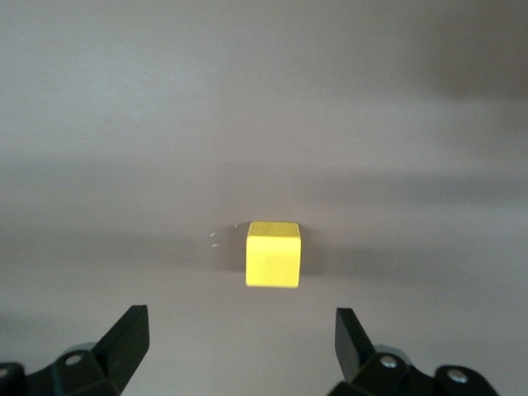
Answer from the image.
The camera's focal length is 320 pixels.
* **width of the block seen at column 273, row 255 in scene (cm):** 5
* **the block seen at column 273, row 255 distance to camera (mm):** 286
